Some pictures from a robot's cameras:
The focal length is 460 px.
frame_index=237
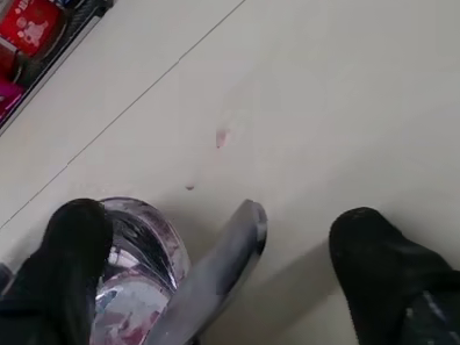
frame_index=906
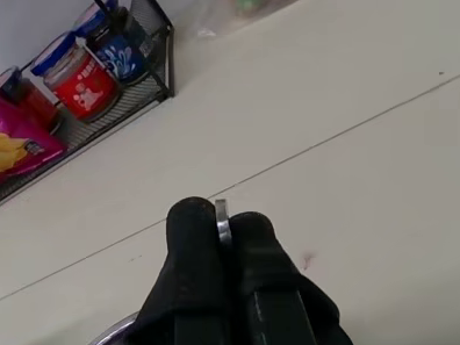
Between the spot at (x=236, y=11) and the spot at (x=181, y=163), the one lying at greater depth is the spot at (x=236, y=11).
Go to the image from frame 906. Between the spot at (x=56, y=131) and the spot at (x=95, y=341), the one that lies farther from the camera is the spot at (x=56, y=131).
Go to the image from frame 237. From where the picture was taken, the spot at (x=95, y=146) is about 255 millimeters away.
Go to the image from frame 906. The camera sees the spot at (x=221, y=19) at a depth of 463 millimeters.
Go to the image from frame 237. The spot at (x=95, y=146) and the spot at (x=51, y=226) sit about 166 millimeters from each other.
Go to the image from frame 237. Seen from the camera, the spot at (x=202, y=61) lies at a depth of 211 millimeters.
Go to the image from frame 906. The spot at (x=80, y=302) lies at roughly 272 millimeters from the camera.
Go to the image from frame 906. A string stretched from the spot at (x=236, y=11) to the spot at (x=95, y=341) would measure 350 millimeters.
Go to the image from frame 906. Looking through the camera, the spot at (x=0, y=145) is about 459 millimeters away.
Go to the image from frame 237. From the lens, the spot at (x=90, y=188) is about 230 millimeters away.
